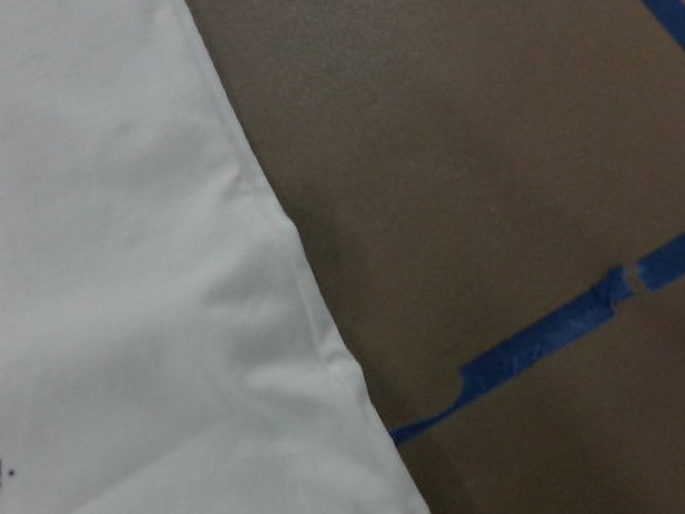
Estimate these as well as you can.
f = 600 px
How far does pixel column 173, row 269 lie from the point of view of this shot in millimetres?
Around 184 millimeters.
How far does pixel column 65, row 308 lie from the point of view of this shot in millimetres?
Around 189 millimeters.
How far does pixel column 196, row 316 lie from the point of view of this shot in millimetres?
Around 178 millimeters.
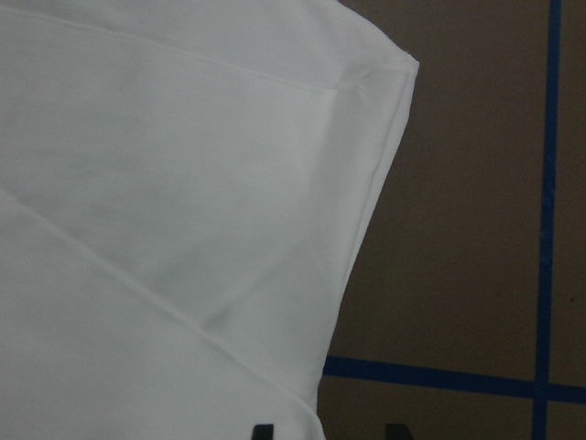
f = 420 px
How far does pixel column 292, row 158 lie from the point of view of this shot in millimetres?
Around 226 millimeters.
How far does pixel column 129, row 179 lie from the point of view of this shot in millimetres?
Around 203 millimeters.
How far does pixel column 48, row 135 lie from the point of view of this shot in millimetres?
Around 197 millimeters.
